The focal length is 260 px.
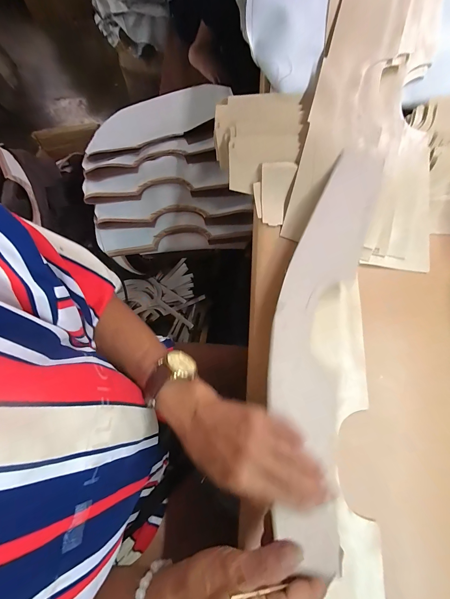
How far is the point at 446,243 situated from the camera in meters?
0.355

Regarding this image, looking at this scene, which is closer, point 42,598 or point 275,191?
point 42,598

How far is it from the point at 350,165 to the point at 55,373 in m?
0.385

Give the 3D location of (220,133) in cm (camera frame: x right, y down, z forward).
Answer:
(-0.7, -25.2, 39.8)

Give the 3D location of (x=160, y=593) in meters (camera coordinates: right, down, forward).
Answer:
(-0.050, 0.229, 0.205)

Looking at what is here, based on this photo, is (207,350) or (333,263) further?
(207,350)

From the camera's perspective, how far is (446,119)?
347mm

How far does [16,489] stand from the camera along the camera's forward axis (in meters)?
0.135

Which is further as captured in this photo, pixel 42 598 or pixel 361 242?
pixel 361 242

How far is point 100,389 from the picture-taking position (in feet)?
0.663

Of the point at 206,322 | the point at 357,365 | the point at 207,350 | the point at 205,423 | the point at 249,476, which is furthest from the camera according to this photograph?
the point at 206,322

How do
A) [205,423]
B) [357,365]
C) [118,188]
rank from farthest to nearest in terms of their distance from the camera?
[118,188] > [357,365] > [205,423]

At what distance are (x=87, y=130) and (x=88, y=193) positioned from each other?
1.999 feet

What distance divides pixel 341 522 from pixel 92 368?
28.6cm

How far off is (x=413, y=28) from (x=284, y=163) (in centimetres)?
25.2

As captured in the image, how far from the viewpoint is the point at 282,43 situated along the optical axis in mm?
360

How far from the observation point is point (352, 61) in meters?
0.354

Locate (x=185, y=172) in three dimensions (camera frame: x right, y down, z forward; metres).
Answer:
(-0.103, -0.333, 0.689)

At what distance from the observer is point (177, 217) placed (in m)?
0.680

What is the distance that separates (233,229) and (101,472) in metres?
0.590

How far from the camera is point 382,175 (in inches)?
13.36

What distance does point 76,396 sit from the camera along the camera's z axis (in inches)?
6.99

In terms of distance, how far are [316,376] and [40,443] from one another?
0.241m
